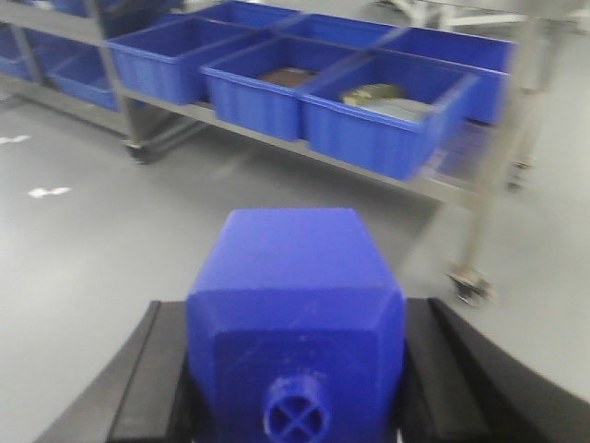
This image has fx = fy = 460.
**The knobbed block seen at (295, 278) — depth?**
9.7 centimeters.

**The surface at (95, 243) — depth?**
166.7 centimeters.

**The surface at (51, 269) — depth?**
156.8 centimeters.

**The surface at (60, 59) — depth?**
219.7 centimeters.

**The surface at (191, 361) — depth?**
9.4 centimeters.

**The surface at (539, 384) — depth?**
8.5 centimeters.

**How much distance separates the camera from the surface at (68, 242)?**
167.6 centimeters.

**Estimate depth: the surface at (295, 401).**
8.7 centimeters.

